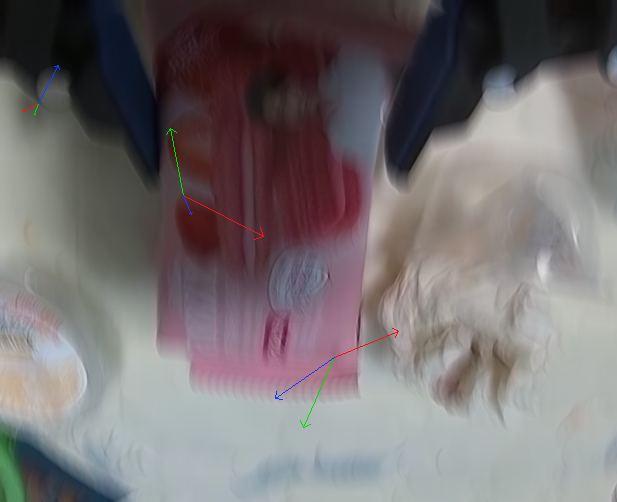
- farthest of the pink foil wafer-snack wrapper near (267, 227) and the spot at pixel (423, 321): the spot at pixel (423, 321)
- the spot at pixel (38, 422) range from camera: 13cm
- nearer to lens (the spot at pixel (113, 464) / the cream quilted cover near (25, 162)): the cream quilted cover near (25, 162)
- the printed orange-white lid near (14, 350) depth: 12cm
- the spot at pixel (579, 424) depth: 24cm
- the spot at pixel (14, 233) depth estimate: 13cm
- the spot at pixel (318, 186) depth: 11cm
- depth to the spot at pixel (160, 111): 10cm
